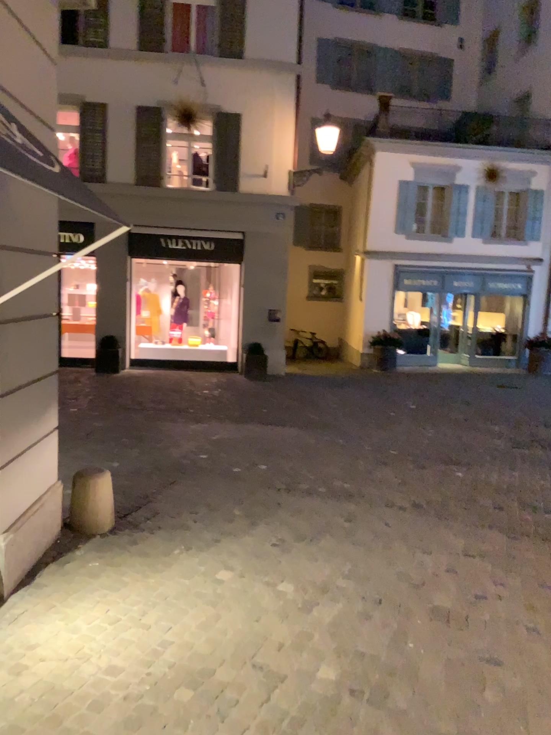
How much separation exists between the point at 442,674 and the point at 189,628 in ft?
4.17

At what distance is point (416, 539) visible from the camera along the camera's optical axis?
180 inches

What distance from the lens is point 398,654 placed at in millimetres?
3047

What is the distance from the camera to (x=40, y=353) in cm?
388

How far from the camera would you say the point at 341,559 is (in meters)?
4.16

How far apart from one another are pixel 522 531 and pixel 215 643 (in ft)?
9.48

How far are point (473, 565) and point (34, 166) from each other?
12.1 ft

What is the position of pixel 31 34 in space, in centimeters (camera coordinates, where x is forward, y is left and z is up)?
(354, 141, 188)

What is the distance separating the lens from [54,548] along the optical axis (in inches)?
160

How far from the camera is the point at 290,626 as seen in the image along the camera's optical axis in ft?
10.7

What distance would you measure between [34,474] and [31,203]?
1663 mm

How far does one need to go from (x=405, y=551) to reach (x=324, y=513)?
0.81 metres

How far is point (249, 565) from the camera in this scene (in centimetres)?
399

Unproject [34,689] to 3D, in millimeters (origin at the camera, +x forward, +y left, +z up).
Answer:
(2613, 1027, -1411)

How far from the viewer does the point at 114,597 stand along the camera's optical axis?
345 centimetres

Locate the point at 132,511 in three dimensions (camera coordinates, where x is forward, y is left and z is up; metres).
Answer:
(4.81, 1.12, -1.19)

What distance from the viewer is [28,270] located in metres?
3.72
